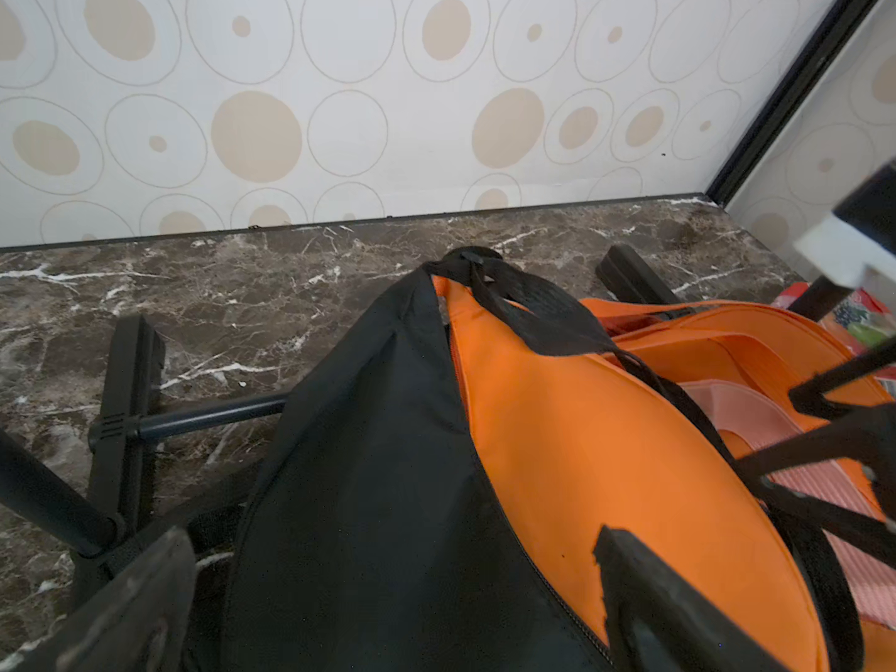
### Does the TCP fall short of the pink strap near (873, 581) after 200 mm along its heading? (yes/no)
no

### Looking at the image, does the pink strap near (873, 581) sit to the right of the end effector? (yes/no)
yes

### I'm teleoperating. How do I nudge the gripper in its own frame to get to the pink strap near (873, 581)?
right by 276 mm / down by 148 mm / forward by 89 mm

